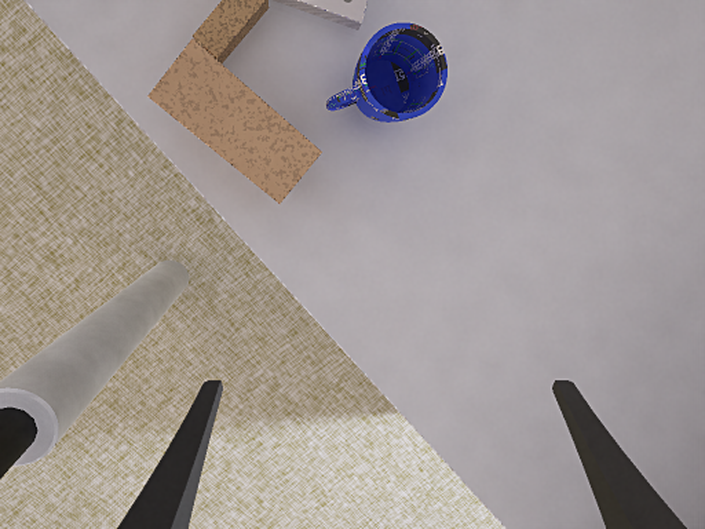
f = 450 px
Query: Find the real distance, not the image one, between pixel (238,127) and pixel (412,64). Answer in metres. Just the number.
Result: 0.189
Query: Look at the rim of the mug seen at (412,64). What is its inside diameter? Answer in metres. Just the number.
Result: 0.068
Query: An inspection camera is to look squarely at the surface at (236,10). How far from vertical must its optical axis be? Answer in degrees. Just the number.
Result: 0
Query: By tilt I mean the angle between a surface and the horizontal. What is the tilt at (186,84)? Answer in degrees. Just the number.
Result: 0
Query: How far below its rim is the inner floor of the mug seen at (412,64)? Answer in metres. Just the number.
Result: 0.086
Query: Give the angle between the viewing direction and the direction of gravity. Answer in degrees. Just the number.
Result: 14
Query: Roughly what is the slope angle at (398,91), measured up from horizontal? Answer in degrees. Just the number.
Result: 0
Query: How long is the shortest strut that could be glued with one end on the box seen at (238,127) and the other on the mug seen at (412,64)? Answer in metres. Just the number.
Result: 0.037
